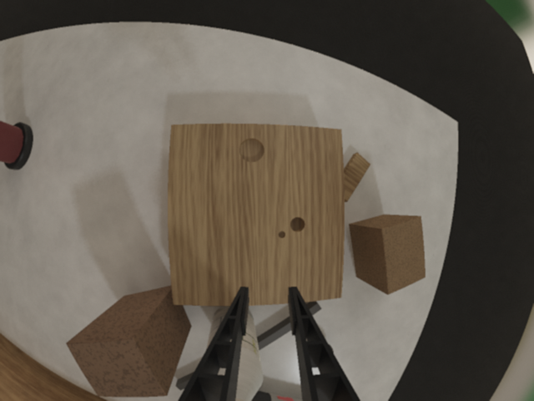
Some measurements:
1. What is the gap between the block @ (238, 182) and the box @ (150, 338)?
1 cm
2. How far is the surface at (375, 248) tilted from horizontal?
90 degrees
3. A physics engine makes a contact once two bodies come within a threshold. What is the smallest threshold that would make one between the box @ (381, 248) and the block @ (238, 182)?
4 cm
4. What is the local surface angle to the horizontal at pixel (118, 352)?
0 degrees
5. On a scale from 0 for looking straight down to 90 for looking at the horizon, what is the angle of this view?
7 degrees
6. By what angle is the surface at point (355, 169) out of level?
0 degrees
